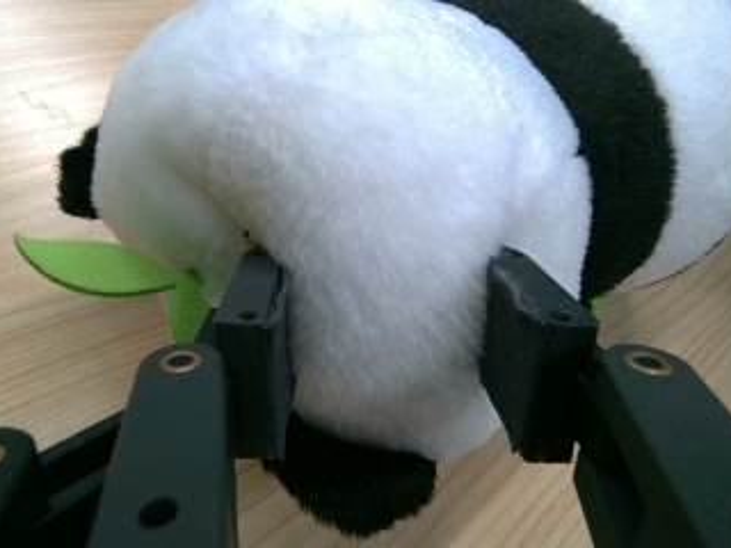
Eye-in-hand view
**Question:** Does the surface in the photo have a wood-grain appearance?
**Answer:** Yes, it does.

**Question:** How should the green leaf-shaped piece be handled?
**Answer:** It should be handled gently and not pulled, as it appears thin and could bend or tear.

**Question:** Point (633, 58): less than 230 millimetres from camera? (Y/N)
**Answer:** Y

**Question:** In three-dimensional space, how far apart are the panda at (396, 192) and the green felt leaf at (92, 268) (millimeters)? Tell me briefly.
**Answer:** About 76 millimetres, straight-line.

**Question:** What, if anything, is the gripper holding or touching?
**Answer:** The gripper's jaws are closed around a white, furry part of a black-and-white plush toy.

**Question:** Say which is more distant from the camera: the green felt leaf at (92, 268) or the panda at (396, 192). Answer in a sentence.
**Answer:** That would be the green felt leaf.

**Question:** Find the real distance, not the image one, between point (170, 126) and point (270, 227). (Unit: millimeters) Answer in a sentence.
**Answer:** I'd say 37 millimetres.

